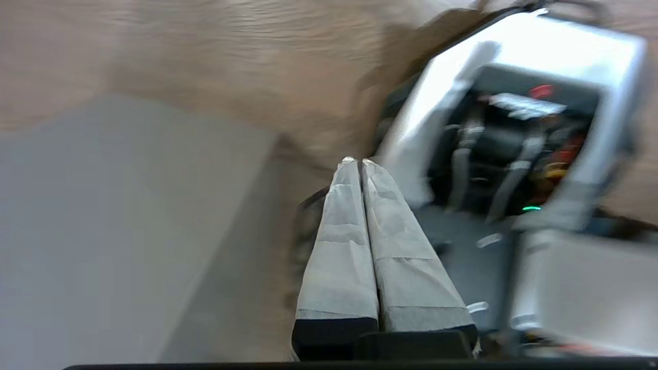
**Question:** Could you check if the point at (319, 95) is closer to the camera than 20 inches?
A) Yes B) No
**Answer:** B

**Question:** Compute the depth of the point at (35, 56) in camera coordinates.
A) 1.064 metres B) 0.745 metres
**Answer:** A

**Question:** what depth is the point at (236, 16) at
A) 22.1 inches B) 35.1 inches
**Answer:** B

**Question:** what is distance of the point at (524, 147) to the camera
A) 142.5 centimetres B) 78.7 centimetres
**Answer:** B

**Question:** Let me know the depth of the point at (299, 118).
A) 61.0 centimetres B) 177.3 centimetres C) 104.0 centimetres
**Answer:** C

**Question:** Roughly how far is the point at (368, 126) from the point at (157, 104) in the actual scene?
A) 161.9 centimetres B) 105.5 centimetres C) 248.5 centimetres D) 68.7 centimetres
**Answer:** D

